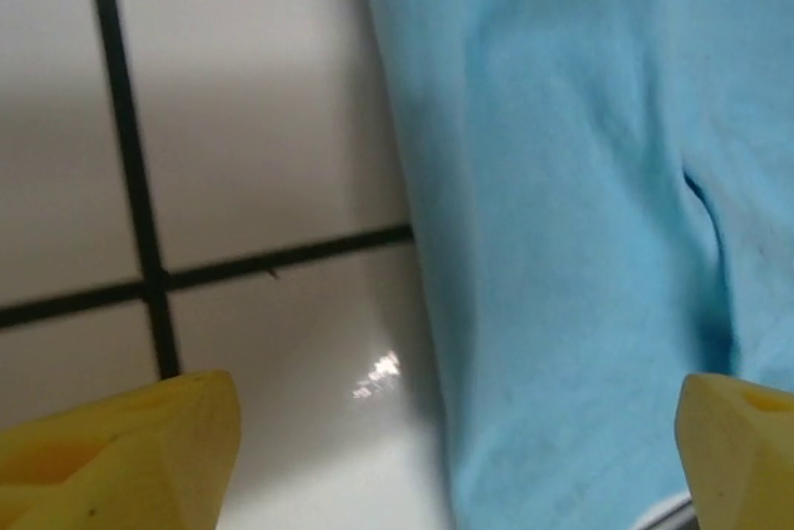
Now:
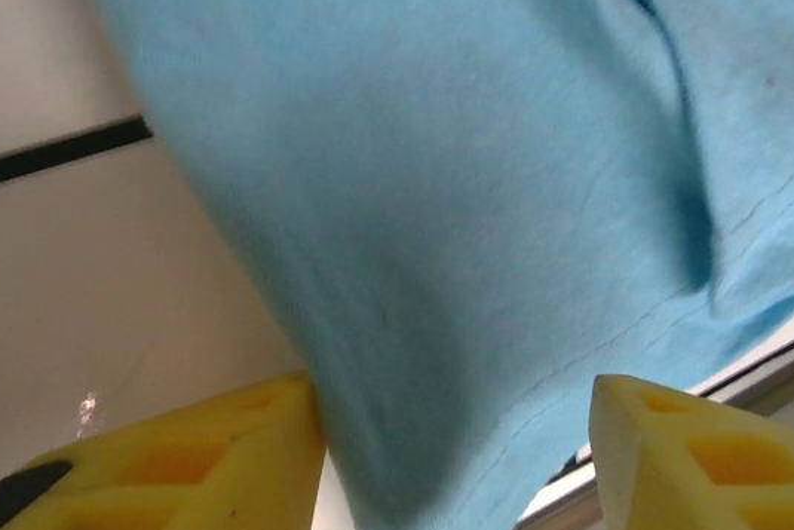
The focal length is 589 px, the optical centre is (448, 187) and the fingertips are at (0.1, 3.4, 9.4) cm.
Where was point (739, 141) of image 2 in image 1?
[749, 289]
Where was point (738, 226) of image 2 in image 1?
[751, 349]
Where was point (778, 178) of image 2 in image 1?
[771, 318]
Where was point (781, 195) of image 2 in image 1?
[773, 330]
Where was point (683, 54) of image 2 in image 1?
[721, 226]
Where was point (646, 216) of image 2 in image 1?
[679, 337]
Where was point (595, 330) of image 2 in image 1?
[646, 424]
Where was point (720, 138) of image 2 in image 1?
[740, 286]
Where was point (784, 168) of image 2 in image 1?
[774, 311]
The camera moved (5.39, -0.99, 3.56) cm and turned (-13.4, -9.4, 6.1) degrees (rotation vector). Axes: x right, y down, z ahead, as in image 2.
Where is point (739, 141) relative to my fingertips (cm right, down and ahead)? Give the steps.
In image 1: (749, 289)
Lens distortion: small
With the camera's turn undone = (749, 289) rotated by (13.4, 9.4, -6.1) degrees = (883, 112)
Disparity in x = 883 - 739 = 144 px
Pixels from centre = 883 - 448 = 435 px
Depth = (focal length * move right - pixels from centre * move ahead) / disparity = (589 * 5.39 - 435 * 3.56) / 144 = (3174.71 - 1548.6) / 144 = 1626.11 / 144 = 11.3 cm
Right of the camera = (x - centre x) * depth / focal length = (739 - 448) * 11.3 / 589 = 5.6 cm
Down from the camera = (y - centre y) * depth / focal length = (141 - 187) * 11.3 / 589 = -0.9 cm
From the fingertips = (right, down, depth) - fingertips = (5.6, -0.9, 11.3) - (0.1, 3.4, 9.4) = (5.5, -4.3, 1.9) cm
Would closing now pinch that exact spot? no
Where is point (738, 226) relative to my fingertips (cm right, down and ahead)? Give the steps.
In image 1: (751, 349)
Lens distortion: small
With the camera's turn undone = (751, 349) rotated by (13.4, 9.4, -6.1) degrees = (883, 176)
Disparity in x = 883 - 738 = 145 px
Pixels from centre = 883 - 448 = 435 px
Depth = (focal length * move right - pixels from centre * move ahead) / disparity = (589 * 5.39 - 435 * 3.56) / 145 = (3174.71 - 1548.6) / 145 = 1626.11 / 145 = 11.2 cm
Right of the camera = (x - centre x) * depth / focal length = (738 - 448) * 11.2 / 589 = 5.5 cm
Down from the camera = (y - centre y) * depth / focal length = (226 - 187) * 11.2 / 589 = 0.7 cm
From the fingertips = (right, down, depth) - fingertips = (5.5, 0.7, 11.2) - (0.1, 3.4, 9.4) = (5.4, -2.7, 1.8) cm
Would closing now pinch that exact spot? no
